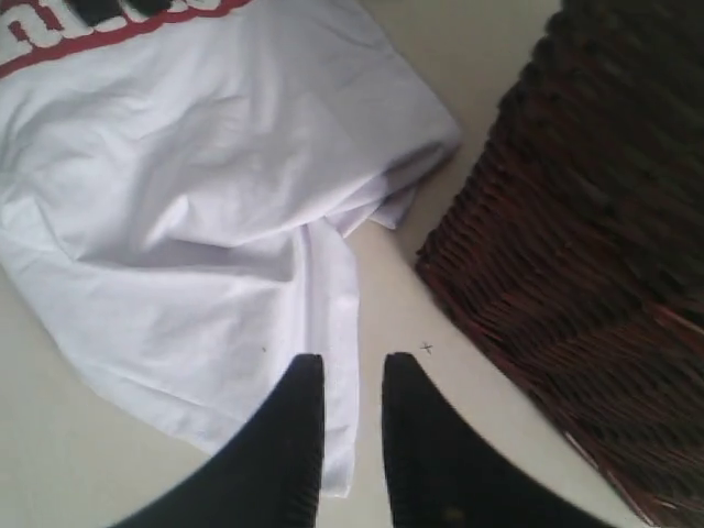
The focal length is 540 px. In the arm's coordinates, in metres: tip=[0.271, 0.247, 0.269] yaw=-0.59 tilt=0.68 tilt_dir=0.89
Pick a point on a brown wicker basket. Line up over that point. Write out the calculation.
Brown wicker basket: pixel (563, 257)
Where the gripper would land: (311, 412)
Offset right in the image ~ 0.116 m
Offset up in the image ~ 0.073 m
Image right, in the arm's axes = (cos(yaw), sin(yaw)) = (cos(-0.59), sin(-0.59)) = (0.831, -0.556)
Image up, in the arm's axes = (-sin(yaw), cos(yaw)) = (0.556, 0.831)
Move = offset right * image right + offset up * image up = 0.116 * (0.831, -0.556) + 0.073 * (0.556, 0.831) = (0.137, -0.004) m
Goal = tip + move = (0.271, 0.247) + (0.137, -0.004) = (0.408, 0.243) m
Length of the move = sqrt(0.137**2 + (-0.004)**2) = 0.137 m
Already lined up (within 0.02 m)? 0.137 >= 0.02, so no
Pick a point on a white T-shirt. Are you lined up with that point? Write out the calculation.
White T-shirt: pixel (194, 162)
Where the gripper would land: (311, 412)
Offset right in the image ~ -0.101 m
Offset up in the image ~ 0.189 m
Image right, in the arm's axes = (cos(yaw), sin(yaw)) = (cos(-0.59), sin(-0.59)) = (0.831, -0.556)
Image up, in the arm's axes = (-sin(yaw), cos(yaw)) = (0.556, 0.831)
Move = offset right * image right + offset up * image up = -0.101 * (0.831, -0.556) + 0.189 * (0.556, 0.831) = (0.021, 0.213) m
Goal = tip + move = (0.271, 0.247) + (0.021, 0.213) = (0.292, 0.460) m
Length of the move = sqrt(0.021**2 + 0.213**2) = 0.214 m
Lined up (within 0.02 m)? 0.214 >= 0.02, so no
